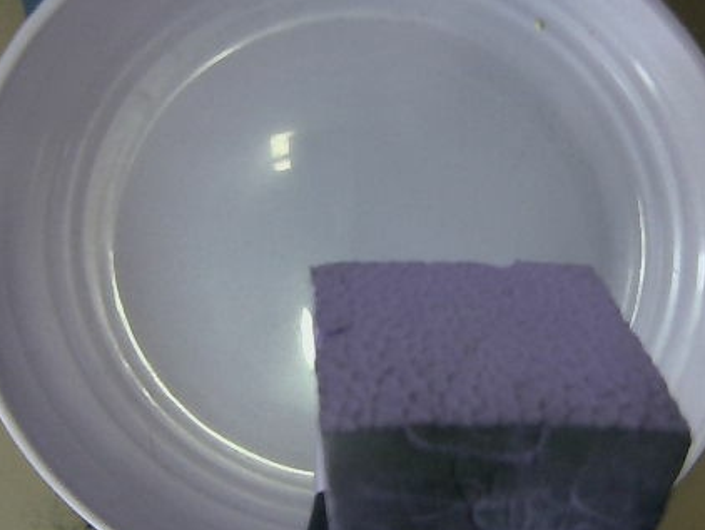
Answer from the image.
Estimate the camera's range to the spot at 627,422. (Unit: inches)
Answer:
4.3
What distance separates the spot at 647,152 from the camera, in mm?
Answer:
194
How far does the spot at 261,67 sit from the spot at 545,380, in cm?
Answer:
11.6
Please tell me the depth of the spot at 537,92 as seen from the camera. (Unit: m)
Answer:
0.193
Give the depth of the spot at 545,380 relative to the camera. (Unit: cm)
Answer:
11.5
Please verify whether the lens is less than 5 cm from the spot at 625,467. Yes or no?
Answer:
no
